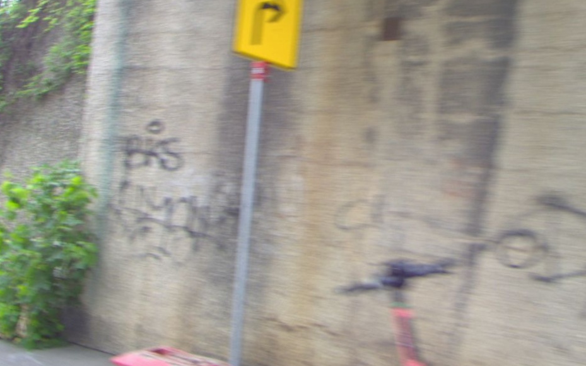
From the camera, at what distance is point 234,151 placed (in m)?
4.74

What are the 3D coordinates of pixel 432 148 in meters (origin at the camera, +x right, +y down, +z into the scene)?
(0.87, -0.21, 3.81)

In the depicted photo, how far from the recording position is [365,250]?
4.04 metres

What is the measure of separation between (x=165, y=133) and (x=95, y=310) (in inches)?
63.2

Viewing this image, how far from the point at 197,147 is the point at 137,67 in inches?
39.6

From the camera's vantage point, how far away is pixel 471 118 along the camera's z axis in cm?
367

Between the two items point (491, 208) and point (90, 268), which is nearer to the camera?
point (491, 208)

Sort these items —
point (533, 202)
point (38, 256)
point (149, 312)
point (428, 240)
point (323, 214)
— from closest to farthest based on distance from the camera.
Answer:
1. point (533, 202)
2. point (428, 240)
3. point (323, 214)
4. point (149, 312)
5. point (38, 256)

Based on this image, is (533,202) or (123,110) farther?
(123,110)

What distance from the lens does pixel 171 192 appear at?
5110 millimetres

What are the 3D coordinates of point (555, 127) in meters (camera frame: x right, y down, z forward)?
(1.48, -0.31, 3.40)

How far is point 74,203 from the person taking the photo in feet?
18.4

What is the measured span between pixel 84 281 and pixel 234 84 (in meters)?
2.21

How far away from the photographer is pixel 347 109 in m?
4.21

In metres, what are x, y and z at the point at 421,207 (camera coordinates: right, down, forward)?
(0.80, 0.15, 3.83)

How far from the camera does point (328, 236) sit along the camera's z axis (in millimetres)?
4208

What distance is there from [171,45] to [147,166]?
95 cm

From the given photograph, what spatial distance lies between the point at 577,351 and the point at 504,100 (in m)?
1.44

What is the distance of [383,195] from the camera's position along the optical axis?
399cm

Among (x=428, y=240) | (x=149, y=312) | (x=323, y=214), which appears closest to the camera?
(x=428, y=240)

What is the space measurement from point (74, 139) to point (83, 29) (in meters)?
1.17

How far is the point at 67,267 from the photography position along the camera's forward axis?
5816mm

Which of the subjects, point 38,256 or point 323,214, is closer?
point 323,214
